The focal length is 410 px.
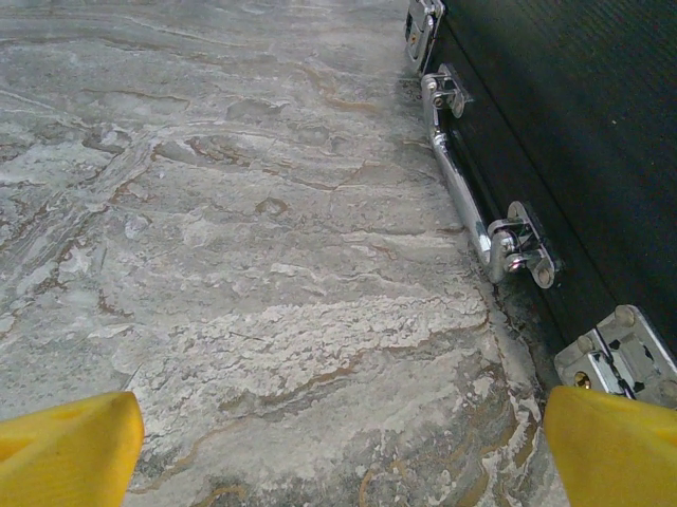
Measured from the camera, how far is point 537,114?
0.144 meters

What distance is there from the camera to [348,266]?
181 mm

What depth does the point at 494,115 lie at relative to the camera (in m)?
0.170

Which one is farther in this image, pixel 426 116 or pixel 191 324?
pixel 426 116

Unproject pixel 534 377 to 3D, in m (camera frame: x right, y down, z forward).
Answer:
(0.073, 0.047, 0.154)

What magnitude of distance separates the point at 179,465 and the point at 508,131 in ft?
0.553

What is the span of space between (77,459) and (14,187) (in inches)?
7.27

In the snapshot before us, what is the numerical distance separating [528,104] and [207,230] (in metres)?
0.143

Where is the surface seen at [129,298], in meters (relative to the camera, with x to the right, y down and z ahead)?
(-0.086, 0.018, 0.168)

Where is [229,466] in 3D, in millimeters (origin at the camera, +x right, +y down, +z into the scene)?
(-36, 69, 134)

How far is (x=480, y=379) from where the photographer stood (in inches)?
6.04

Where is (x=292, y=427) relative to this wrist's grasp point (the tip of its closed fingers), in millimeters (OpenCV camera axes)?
(-17, 24, 48)

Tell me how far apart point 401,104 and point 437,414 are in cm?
18.2

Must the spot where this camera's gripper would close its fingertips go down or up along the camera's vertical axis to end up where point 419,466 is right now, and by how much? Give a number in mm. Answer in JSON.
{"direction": "down", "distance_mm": 35}

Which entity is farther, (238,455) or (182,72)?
(182,72)

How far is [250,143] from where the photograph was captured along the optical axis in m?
0.226

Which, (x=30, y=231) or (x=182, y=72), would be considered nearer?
(x=30, y=231)

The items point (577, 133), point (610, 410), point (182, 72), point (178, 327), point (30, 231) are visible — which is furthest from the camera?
point (182, 72)

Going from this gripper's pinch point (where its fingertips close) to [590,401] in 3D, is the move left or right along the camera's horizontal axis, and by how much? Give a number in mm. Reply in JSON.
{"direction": "right", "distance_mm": 48}

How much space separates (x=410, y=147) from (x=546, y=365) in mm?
131

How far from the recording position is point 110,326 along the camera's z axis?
0.161 meters

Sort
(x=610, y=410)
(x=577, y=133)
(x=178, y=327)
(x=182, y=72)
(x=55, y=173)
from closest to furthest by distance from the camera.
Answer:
(x=610, y=410) → (x=577, y=133) → (x=178, y=327) → (x=55, y=173) → (x=182, y=72)

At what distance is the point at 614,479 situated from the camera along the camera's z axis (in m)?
0.073

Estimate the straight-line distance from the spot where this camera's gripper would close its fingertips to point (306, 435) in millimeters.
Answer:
55

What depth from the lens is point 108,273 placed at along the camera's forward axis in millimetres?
175

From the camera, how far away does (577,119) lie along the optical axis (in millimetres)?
129

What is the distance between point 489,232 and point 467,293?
0.029m
